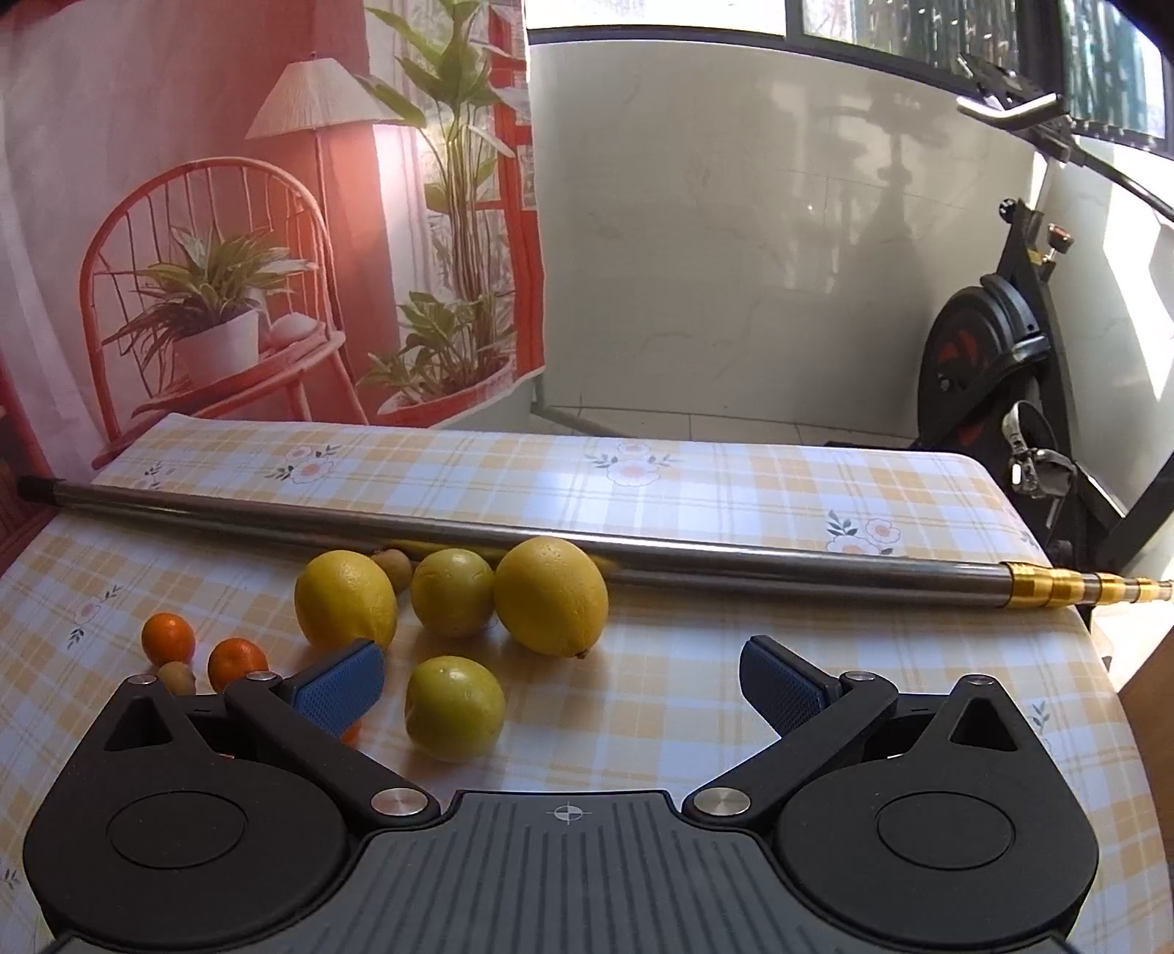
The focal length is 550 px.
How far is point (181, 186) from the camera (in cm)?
50.3
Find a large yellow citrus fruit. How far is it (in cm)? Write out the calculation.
Location: (548, 588)
Endpoints: (551, 537), (551, 654)
Span in the image = 654 - 537 = 117 px
Actual span: about 5.7 cm
Depth = focal length * actual span / span in the image = 550 * 5.7 / 117 = 26.8 cm
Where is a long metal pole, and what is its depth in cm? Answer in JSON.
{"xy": [719, 568], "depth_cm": 29.0}
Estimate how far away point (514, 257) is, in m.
1.04
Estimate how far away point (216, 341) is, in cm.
65.2
